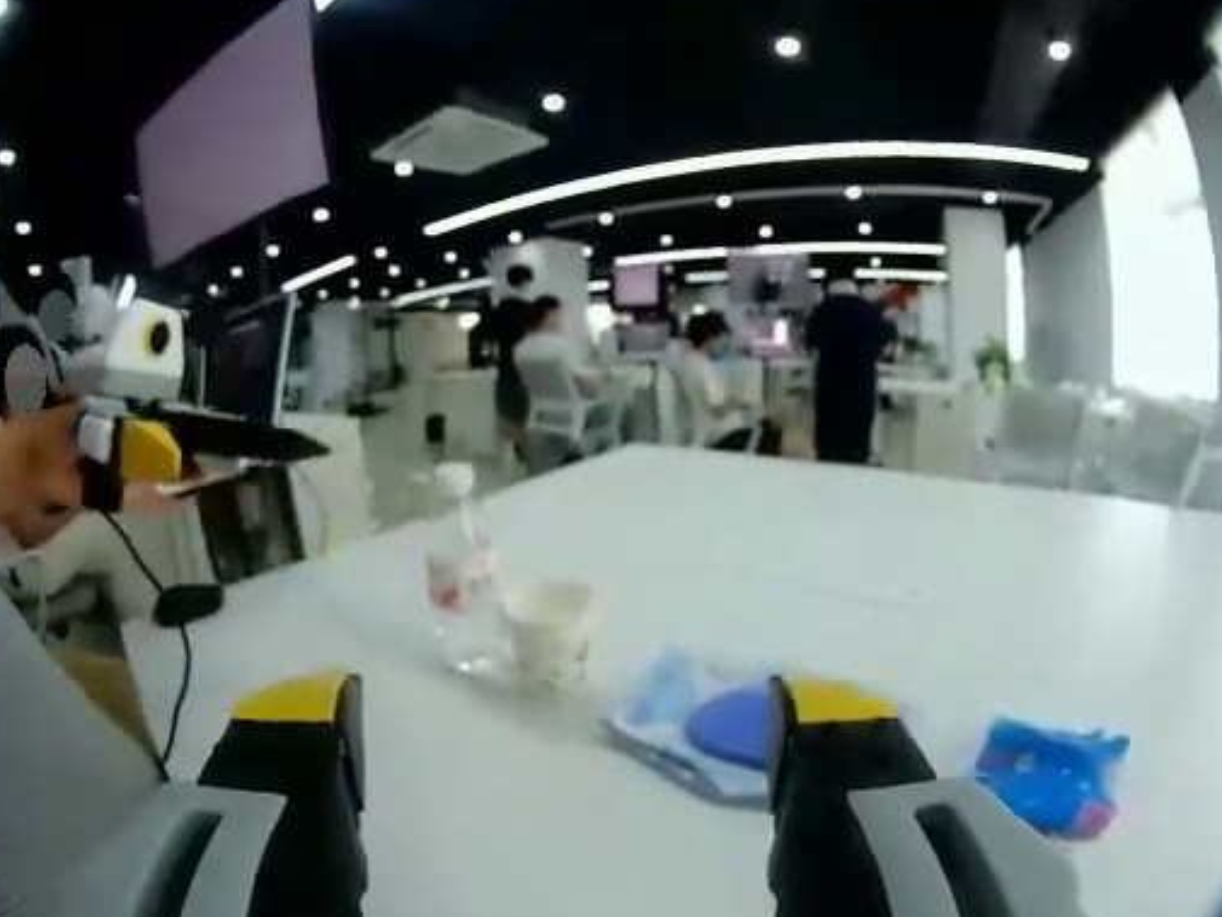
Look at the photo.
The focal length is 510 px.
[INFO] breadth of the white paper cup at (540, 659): 2.2 inches
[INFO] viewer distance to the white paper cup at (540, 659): 14.3 inches
